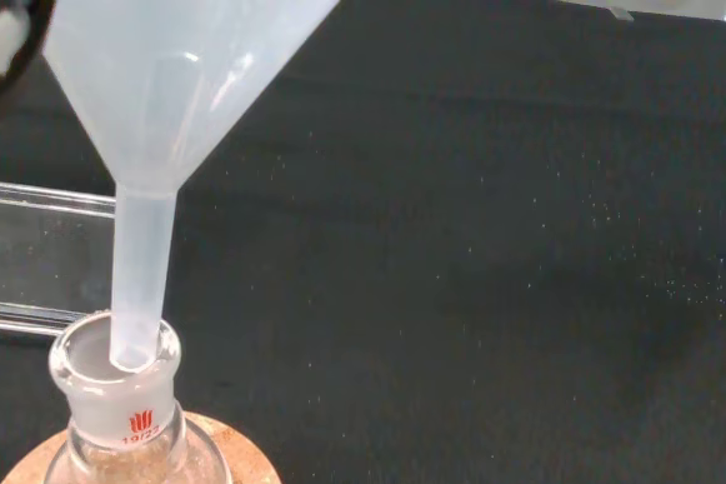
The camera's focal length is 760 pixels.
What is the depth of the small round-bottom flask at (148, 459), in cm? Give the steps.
Real size: about 4.2 cm
Edges: (57, 451), (226, 466)
Apparent size = sqrt((226 - 57)^2 + (466 - 451)^2) = 170 px
Depth = focal length * real size / apparent size = 760 * 4.2 / 170 = 18.8 cm
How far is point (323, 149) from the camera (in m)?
0.47
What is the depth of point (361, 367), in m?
0.31
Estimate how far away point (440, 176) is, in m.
0.45
